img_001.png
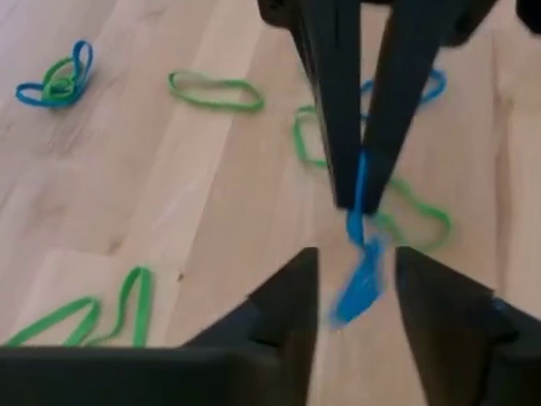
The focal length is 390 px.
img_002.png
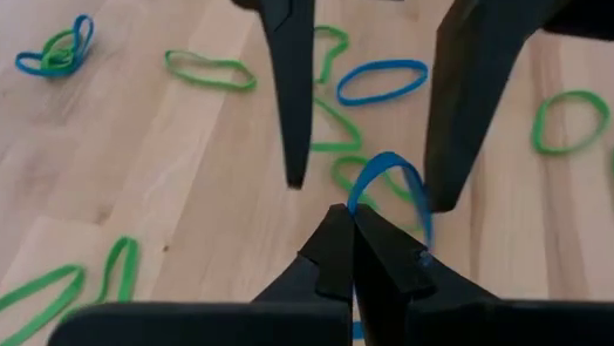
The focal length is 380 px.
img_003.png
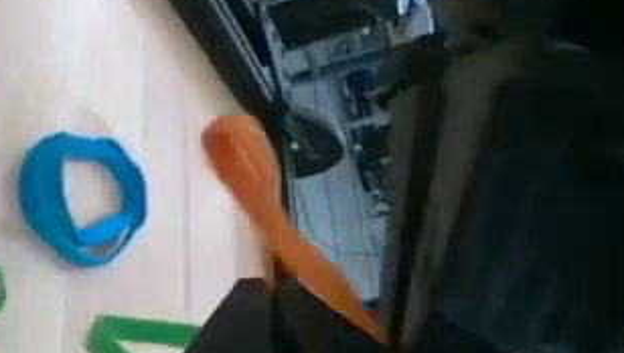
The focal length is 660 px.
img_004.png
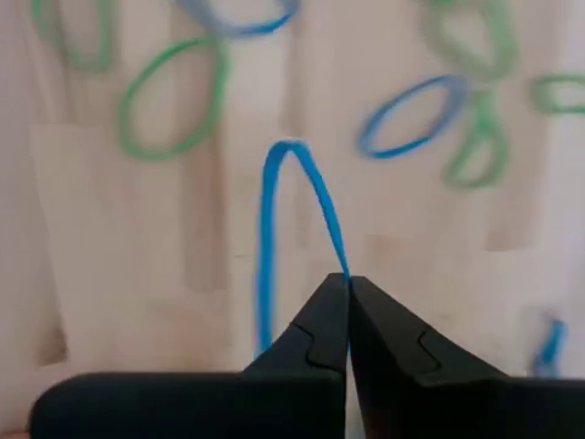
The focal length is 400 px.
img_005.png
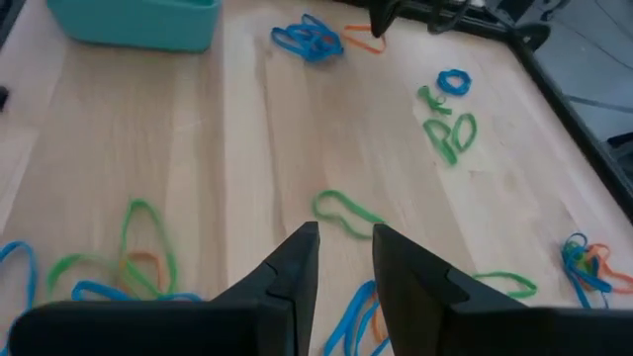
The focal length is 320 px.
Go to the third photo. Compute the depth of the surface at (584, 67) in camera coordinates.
9.7 centimeters
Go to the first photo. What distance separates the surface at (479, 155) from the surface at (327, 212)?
11.1 centimeters
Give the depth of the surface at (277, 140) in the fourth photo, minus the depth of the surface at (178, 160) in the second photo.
-3.9 centimeters
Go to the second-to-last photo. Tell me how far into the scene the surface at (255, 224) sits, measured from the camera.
23.9 centimeters
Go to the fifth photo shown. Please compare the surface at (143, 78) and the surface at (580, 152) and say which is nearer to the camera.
the surface at (143, 78)
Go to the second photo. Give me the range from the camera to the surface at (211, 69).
30.4 centimeters
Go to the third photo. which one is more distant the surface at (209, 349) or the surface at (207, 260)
the surface at (207, 260)
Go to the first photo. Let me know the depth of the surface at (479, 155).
25.0 centimeters
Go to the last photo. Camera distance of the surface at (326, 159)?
32.1 centimeters
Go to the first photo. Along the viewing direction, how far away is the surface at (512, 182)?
23.8 centimeters
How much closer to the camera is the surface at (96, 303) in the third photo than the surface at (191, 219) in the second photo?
4.3 centimeters
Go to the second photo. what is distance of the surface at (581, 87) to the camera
29.1 centimeters
